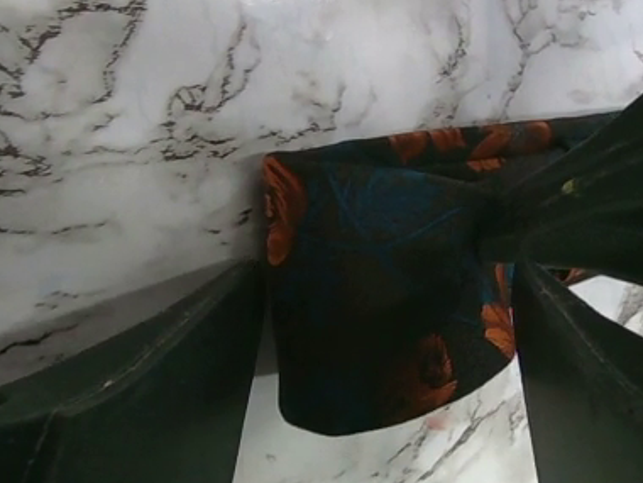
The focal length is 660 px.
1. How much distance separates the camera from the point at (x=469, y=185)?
16.2 cm
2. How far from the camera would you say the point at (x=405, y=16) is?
18.0 cm
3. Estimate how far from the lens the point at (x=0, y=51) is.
11.8 cm
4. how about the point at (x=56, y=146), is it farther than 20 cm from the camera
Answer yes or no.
No
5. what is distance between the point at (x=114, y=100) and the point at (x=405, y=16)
8.7 cm
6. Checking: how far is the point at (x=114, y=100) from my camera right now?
13.2 cm
